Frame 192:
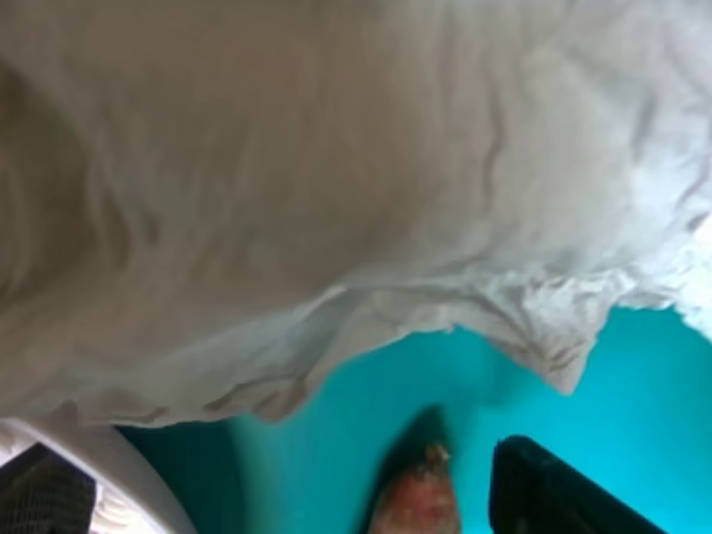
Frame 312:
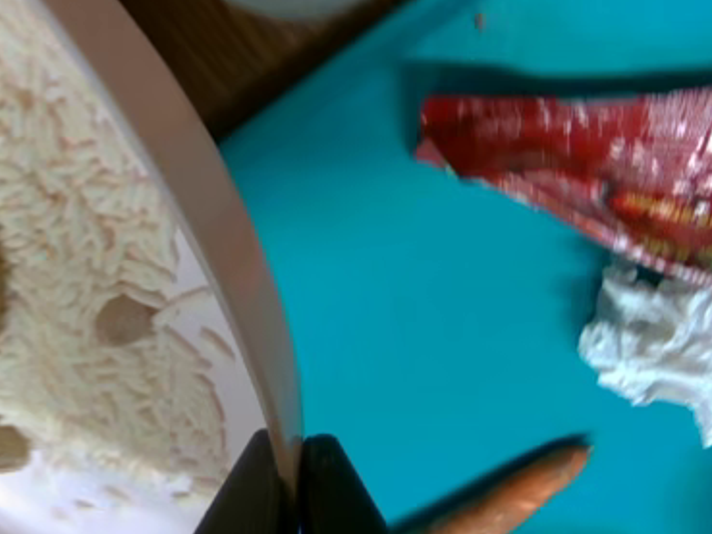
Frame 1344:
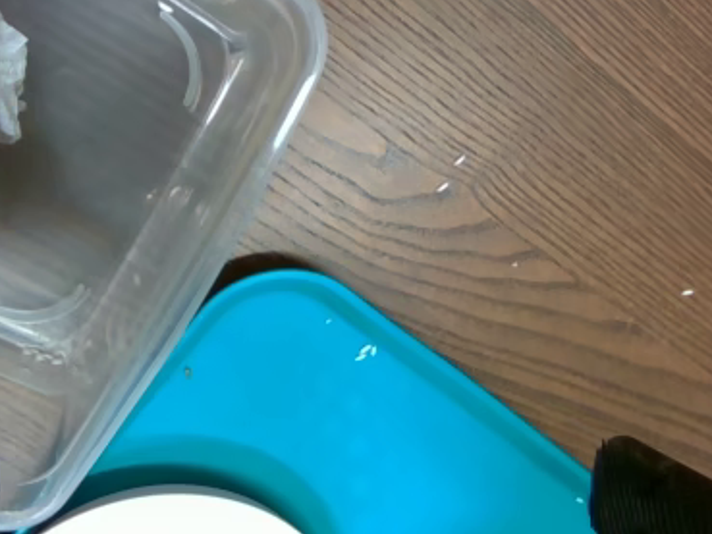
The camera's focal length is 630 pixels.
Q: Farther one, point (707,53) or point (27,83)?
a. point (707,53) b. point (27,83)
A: a
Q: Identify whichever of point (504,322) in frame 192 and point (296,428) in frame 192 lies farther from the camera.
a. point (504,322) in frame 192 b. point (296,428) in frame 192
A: b
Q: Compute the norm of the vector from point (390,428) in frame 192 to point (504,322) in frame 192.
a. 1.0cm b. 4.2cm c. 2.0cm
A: b
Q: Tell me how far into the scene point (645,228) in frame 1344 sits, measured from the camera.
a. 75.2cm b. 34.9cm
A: b
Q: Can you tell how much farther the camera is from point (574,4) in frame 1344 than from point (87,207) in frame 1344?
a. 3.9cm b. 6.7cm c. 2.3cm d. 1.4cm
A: a
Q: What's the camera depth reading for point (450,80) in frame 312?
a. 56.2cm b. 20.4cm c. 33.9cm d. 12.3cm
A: b
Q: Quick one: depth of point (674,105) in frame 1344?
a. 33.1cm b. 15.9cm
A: a
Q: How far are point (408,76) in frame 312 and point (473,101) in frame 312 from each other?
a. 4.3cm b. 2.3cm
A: b
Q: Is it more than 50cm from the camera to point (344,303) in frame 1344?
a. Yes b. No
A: b
